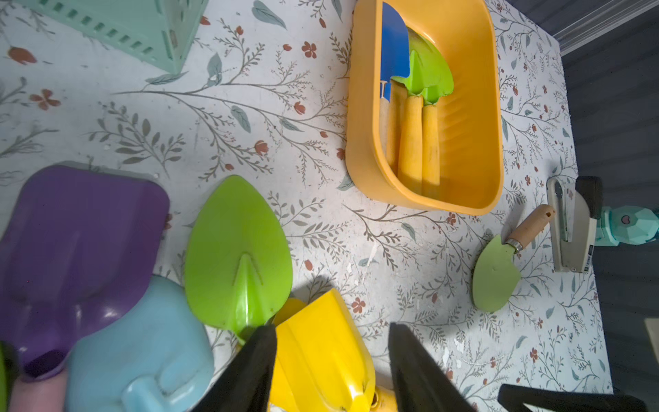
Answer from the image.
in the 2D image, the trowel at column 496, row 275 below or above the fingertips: Above.
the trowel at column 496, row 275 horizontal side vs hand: Right.
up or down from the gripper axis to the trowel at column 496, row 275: Down.
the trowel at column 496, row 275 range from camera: 30.2 cm.
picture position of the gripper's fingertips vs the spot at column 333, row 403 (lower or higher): Higher.
